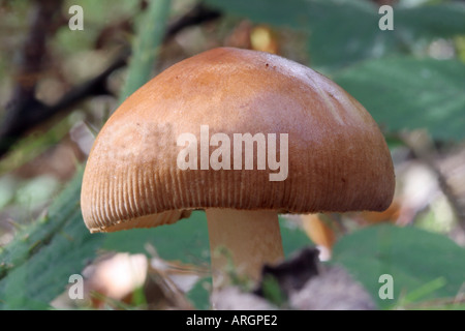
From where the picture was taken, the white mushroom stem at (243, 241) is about 16.9 cm away.
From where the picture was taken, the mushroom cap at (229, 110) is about 14.7 cm away.
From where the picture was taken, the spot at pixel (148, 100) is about 15.5 cm away.
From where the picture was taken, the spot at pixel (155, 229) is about 20.0 cm away.
